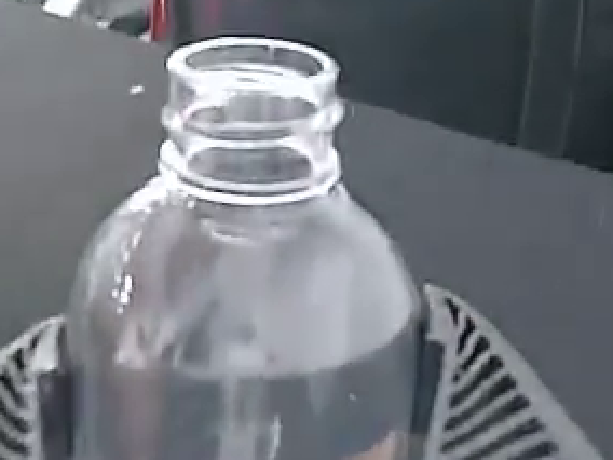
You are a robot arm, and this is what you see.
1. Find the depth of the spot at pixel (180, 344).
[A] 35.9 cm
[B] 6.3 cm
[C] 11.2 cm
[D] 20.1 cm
[C] 11.2 cm
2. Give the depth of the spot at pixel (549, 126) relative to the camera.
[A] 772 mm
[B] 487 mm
[A] 772 mm
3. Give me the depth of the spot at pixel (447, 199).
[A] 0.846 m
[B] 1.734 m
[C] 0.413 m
[C] 0.413 m
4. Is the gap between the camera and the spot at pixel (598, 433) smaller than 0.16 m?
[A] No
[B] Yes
[A] No
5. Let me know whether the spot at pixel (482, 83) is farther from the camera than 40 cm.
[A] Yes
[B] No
[A] Yes
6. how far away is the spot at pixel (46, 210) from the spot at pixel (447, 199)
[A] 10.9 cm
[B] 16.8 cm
[B] 16.8 cm
